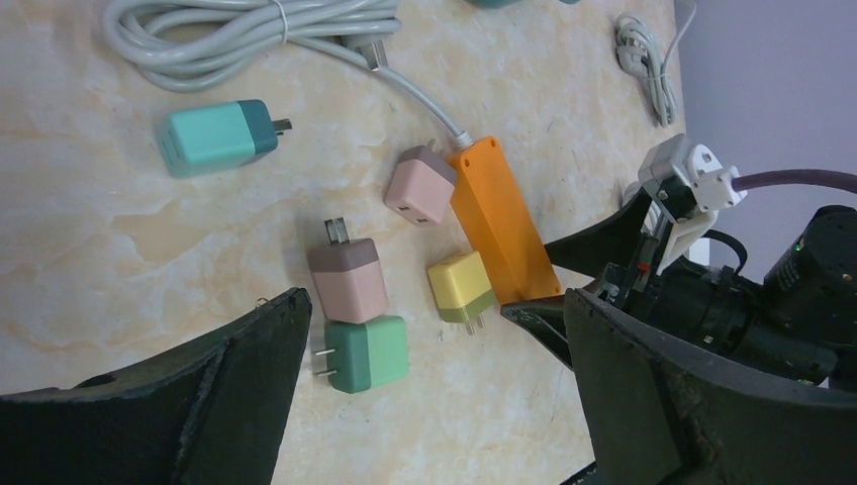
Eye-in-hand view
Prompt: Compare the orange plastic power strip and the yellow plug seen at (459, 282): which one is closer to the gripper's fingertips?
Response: the yellow plug

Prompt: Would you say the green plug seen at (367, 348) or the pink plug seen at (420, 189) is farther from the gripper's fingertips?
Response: the pink plug

